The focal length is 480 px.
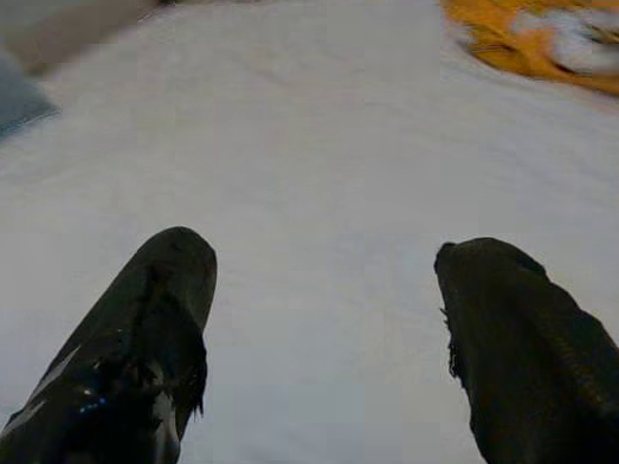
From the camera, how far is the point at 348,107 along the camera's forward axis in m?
0.611

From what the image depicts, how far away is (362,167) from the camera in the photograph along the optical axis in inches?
19.39

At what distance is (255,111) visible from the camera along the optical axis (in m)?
0.628

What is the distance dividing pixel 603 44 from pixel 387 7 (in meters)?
0.477

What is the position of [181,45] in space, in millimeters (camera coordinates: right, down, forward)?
(-246, -359, 902)

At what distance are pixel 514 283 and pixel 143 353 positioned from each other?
57mm

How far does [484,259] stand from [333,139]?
0.471m

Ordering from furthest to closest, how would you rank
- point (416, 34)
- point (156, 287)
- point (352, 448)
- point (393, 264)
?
point (416, 34), point (393, 264), point (352, 448), point (156, 287)

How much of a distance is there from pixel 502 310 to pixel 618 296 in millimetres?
311

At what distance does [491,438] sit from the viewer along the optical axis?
0.078 m

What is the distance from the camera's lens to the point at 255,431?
0.974 ft

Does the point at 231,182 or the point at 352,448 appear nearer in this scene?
the point at 352,448

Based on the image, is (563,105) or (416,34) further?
(416,34)

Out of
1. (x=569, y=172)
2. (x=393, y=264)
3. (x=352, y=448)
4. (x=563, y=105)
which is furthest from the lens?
(x=563, y=105)

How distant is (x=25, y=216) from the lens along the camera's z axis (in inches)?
18.68

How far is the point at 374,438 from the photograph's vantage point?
28.6 centimetres

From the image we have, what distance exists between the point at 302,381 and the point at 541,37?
0.602 meters

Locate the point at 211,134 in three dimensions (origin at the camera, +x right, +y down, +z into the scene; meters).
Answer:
(-0.121, -0.120, 0.585)

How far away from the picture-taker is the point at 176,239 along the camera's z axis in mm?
97

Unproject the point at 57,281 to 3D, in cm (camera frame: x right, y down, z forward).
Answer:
(-21.1, 4.1, 39.7)

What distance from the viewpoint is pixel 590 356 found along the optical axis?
0.064 metres

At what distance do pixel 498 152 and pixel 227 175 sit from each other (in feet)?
0.910

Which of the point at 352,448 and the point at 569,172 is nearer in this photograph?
the point at 352,448
